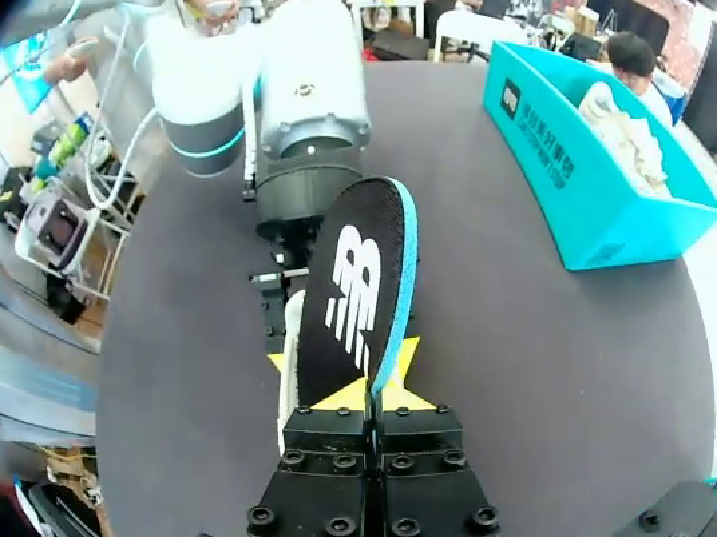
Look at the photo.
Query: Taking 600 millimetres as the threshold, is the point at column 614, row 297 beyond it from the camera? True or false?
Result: False
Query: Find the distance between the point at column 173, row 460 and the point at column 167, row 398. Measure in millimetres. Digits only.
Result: 73
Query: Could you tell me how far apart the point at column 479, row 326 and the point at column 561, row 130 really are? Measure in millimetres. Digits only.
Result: 242
